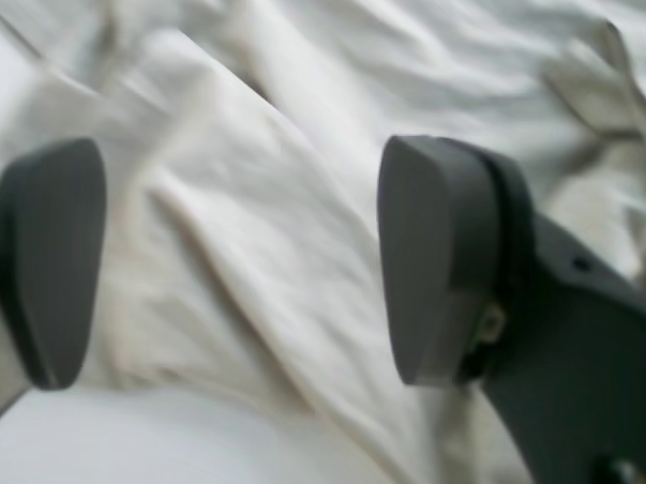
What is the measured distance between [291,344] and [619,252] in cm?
16.2

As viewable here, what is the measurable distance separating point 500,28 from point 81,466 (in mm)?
286

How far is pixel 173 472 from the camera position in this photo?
253 millimetres

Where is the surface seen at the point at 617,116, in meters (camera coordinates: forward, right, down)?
(0.308, 0.147, -0.064)

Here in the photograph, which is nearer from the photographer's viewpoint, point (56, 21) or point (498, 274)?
point (498, 274)

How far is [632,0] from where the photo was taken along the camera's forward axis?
316 mm

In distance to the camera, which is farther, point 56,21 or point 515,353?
point 56,21

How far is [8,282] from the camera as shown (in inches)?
3.07

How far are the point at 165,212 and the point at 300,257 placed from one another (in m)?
0.067

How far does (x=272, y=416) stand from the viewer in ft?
0.874

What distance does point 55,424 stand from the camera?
0.246 m

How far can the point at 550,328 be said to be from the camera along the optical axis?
0.081 meters

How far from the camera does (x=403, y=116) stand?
285mm

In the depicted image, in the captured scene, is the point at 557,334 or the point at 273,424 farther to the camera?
the point at 273,424

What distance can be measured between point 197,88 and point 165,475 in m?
0.177

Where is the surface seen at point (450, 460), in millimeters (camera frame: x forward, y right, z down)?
(278, 56, 99)

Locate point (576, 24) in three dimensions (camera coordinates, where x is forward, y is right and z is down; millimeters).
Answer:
(307, 128, -112)

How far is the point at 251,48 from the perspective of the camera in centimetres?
27.7

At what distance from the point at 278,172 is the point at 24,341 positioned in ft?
0.659

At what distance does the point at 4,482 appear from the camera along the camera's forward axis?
0.782 ft
